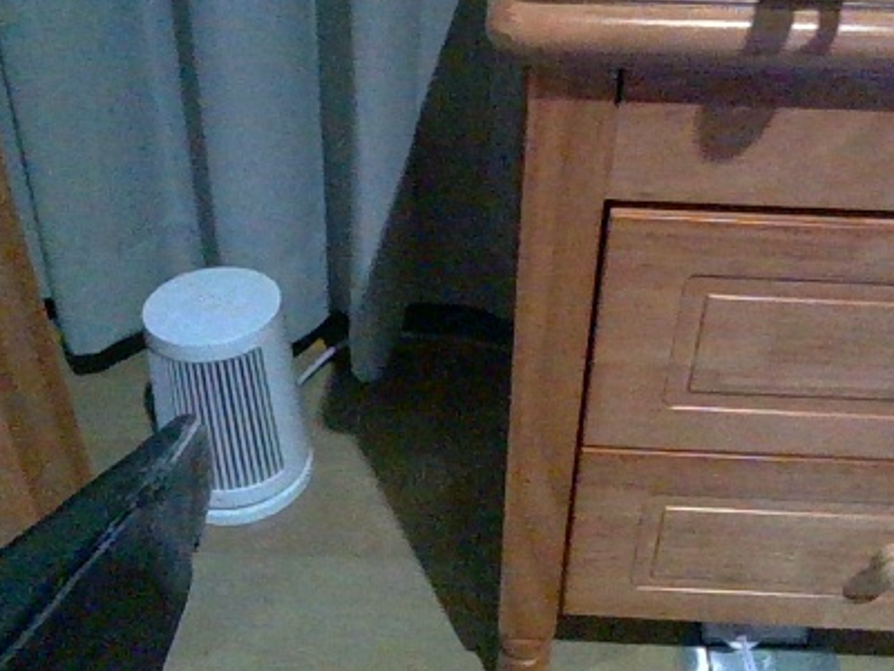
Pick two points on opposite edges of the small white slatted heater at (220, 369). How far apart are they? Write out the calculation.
Real size ≈ 22.4 cm
Edges: (200, 269), (251, 521)
Apparent size = √((251 - 200)² + (521 - 269)²) = 257 px
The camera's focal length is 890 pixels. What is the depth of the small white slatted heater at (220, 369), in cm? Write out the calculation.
Distance = focal length × real size / apparent size = 890 × 22.4 / 257 = 77.6 cm
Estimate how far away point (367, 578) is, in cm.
73.3
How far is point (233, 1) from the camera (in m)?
0.710
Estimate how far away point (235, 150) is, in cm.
77.3
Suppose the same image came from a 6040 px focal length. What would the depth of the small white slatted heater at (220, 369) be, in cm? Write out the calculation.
Distance = focal length × real size / apparent size = 6040 × 22.4 / 257 = 526.4 cm
